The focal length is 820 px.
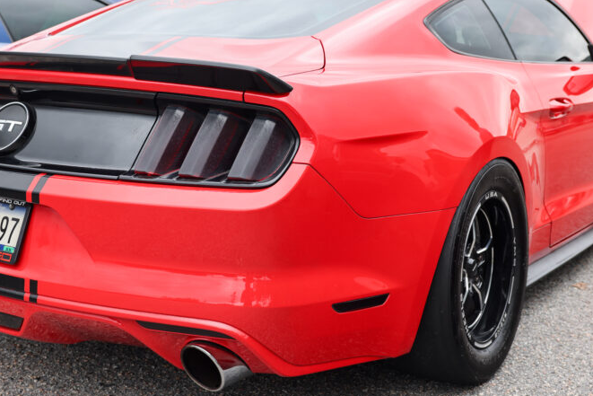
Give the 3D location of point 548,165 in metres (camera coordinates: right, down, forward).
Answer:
(0.94, -0.12, 3.10)

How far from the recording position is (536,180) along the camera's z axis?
2.97m

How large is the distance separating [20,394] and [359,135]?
136cm

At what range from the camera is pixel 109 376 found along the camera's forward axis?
2.71 metres

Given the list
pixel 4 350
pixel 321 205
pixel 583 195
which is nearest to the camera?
pixel 321 205

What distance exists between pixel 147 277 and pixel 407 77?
929mm

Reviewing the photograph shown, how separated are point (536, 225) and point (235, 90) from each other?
1537 mm

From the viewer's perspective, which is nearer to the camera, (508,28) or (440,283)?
(440,283)

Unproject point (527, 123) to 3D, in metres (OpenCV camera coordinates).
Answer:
(0.80, -0.26, 2.85)

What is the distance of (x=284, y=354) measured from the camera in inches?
82.3

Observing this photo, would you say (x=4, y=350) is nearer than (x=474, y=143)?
No

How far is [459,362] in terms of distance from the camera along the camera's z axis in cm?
253

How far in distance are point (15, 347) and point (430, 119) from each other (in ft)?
5.51

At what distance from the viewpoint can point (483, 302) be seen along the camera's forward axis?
2.81 m

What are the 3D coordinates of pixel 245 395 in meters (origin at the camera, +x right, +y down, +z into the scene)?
(-0.16, 0.63, 2.61)

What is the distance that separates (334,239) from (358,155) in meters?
0.22

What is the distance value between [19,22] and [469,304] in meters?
3.26

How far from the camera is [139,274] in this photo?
2.06 meters

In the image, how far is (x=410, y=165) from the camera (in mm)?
2241

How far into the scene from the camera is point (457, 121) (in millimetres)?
2418

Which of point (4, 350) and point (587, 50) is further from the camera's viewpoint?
point (587, 50)

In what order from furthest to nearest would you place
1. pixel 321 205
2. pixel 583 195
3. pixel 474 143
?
1. pixel 583 195
2. pixel 474 143
3. pixel 321 205

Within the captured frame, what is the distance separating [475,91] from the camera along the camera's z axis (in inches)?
101
